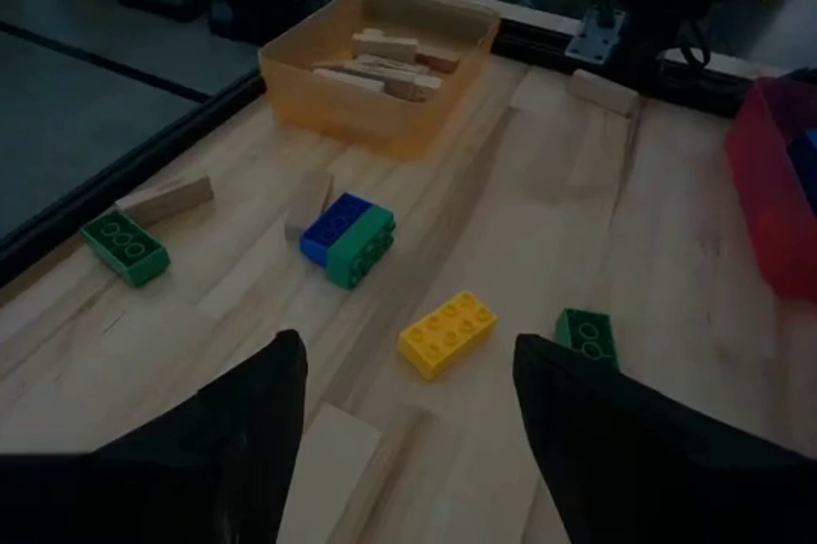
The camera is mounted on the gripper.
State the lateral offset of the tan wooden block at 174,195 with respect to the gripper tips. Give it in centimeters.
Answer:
left: 17.4 centimeters
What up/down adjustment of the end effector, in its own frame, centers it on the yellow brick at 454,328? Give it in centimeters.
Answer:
down: 9.3 centimeters
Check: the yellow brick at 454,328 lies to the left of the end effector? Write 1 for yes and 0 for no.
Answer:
0
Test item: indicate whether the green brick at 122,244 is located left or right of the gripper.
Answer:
left
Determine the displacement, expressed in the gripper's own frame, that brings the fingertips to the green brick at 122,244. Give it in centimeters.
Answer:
left: 19.5 centimeters / down: 4.8 centimeters / forward: 25.0 centimeters
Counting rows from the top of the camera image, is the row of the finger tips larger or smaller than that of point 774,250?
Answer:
larger
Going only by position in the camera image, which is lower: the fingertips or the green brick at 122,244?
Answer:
the fingertips
